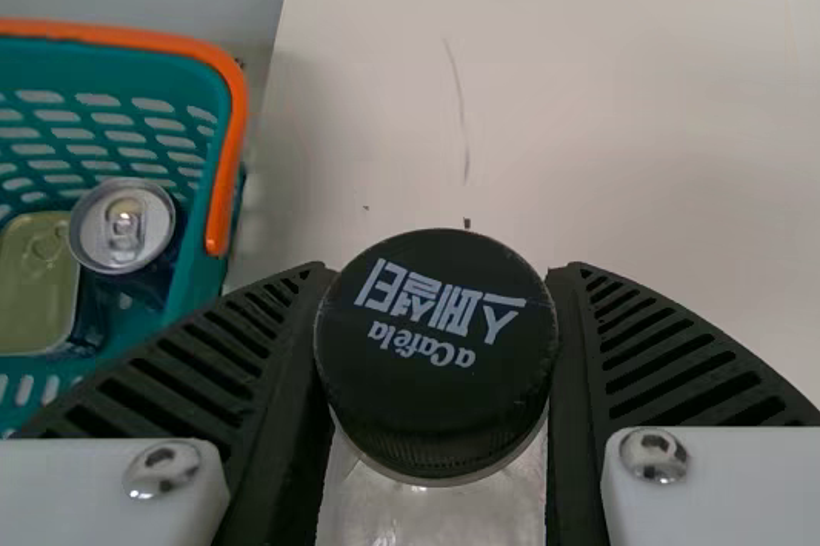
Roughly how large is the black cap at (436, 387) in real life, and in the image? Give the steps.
Real size ≈ 4.2 cm
Endpoints: (436, 229), (436, 477)
Apparent size = 477 − 229 = 248 px
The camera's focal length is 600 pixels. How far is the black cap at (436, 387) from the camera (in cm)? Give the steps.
Depth = focal length × real size / apparent size = 600 × 4.2 / 248 = 10.2 cm
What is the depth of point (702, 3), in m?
0.424
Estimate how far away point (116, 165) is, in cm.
42.4
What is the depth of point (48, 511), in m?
0.060
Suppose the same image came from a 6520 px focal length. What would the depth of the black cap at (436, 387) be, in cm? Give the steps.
Depth = focal length × real size / apparent size = 6520 × 4.2 / 248 = 110.4 cm
